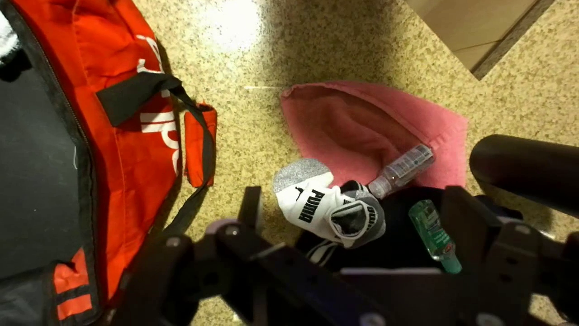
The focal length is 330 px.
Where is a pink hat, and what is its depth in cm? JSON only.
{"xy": [358, 122], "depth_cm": 46.0}
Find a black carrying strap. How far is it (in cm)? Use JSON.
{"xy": [123, 96], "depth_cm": 32.0}
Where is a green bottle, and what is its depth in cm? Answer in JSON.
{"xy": [423, 213], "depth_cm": 45.1}
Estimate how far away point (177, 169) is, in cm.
43.5
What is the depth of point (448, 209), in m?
0.15
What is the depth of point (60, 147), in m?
0.43
